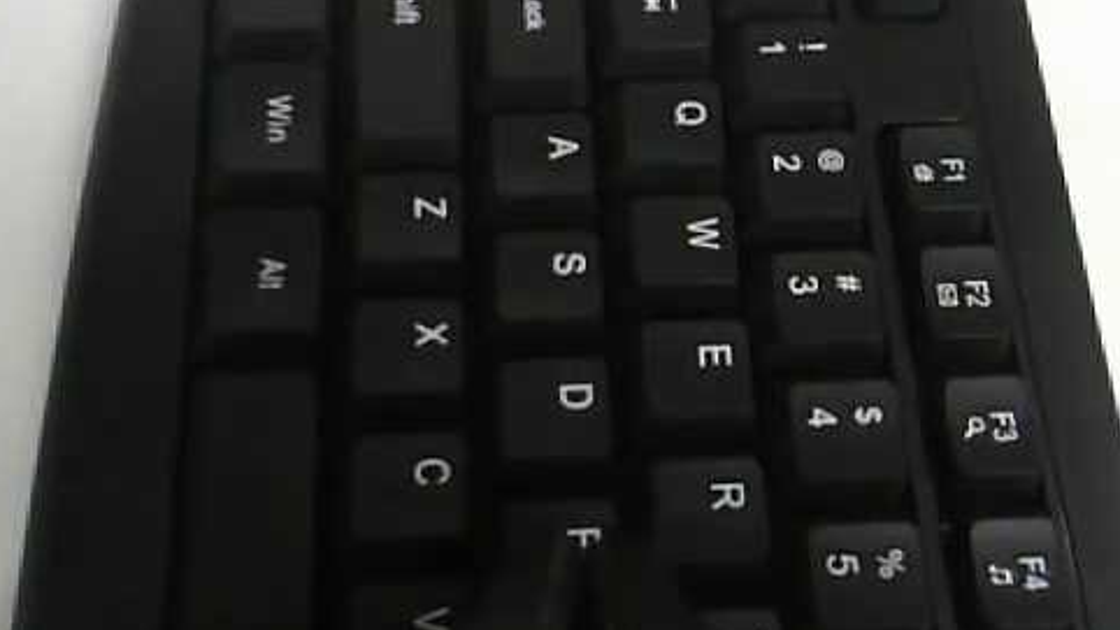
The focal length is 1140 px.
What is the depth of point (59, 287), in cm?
17.1
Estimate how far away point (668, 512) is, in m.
0.145
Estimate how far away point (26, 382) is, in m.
0.165
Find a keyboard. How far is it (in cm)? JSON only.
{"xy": [324, 122], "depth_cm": 16.3}
